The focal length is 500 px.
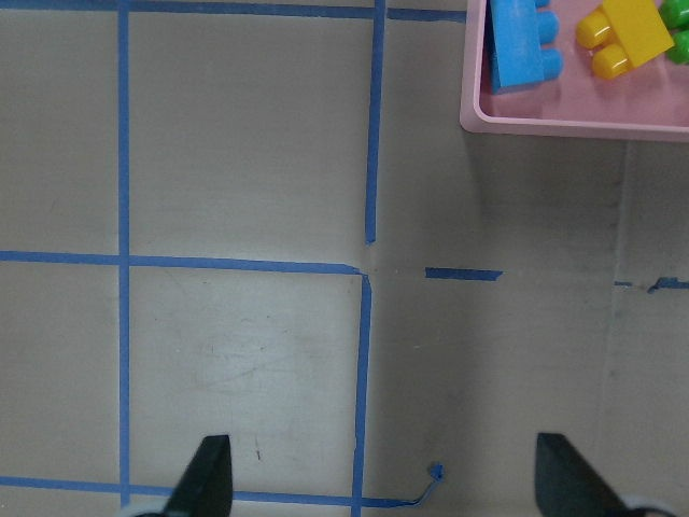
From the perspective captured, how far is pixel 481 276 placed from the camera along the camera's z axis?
1.593ft

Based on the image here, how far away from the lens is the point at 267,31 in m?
0.467

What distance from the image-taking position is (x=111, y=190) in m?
0.487

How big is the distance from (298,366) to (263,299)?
7.6 centimetres

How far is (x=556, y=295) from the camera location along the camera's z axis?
0.486 m

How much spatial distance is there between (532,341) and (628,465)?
0.536ft

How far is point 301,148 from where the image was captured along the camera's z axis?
18.81 inches

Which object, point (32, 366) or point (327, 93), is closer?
point (327, 93)

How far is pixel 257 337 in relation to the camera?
19.63 inches

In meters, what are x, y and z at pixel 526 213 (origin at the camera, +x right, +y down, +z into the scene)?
(0.171, -0.042, 0.478)

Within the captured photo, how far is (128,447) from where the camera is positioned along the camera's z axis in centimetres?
51.5

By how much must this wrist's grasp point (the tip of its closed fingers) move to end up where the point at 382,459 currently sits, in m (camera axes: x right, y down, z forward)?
(0.022, 0.147, 0.348)

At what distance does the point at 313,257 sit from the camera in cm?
48.9

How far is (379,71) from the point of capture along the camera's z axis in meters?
0.468

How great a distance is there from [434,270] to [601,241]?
0.162 metres

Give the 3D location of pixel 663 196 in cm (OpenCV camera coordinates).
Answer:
(29.9, -5.8, 47.3)

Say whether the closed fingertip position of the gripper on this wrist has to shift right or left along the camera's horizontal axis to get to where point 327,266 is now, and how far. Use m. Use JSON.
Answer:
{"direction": "left", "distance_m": 0.033}

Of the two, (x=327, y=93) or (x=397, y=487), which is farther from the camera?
(x=397, y=487)

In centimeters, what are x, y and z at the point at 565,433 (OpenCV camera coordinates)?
(21.8, 17.7, 50.0)

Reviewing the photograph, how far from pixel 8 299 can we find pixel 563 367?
0.561 metres

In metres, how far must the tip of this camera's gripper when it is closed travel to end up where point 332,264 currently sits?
0.334

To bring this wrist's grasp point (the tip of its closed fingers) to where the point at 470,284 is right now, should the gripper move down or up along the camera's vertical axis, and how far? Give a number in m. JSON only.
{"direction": "up", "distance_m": 0.032}

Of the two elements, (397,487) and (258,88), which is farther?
(397,487)

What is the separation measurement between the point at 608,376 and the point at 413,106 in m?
0.327

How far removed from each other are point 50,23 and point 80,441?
0.416 metres
